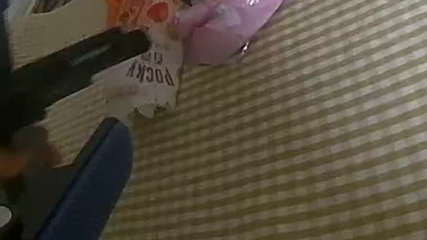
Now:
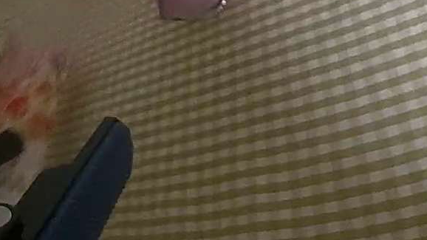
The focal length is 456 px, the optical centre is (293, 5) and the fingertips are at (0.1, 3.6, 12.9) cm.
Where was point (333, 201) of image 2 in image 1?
[349, 228]
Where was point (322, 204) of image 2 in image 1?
[338, 231]
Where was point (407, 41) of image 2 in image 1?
[415, 78]
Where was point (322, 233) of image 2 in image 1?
out of view
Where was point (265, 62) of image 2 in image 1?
[284, 103]
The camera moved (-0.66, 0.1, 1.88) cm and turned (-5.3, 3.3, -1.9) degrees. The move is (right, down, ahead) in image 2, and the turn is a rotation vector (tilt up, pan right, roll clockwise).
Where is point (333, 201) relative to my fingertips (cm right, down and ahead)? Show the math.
In image 1: (349, 228)
Lens distortion: too large to triangulate
Depth ≈ 19.8 cm
Right of the camera ≈ 1.9 cm
Down from the camera ≈ 9.1 cm
From the fingertips = (right, down, depth) − fingertips = (1.9, 9.1, 19.8) − (0.1, 3.6, 12.9) = (1.8, 5.5, 6.9) cm
Between the fingers? no
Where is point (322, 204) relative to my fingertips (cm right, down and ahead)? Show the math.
In image 1: (338, 231)
Lens distortion: too large to triangulate
Depth ≈ 20.0 cm
Right of the camera ≈ 1.4 cm
Down from the camera ≈ 9.4 cm
From the fingertips = (right, down, depth) − fingertips = (1.4, 9.4, 20.0) − (0.1, 3.6, 12.9) = (1.3, 5.8, 7.1) cm
Between the fingers? no
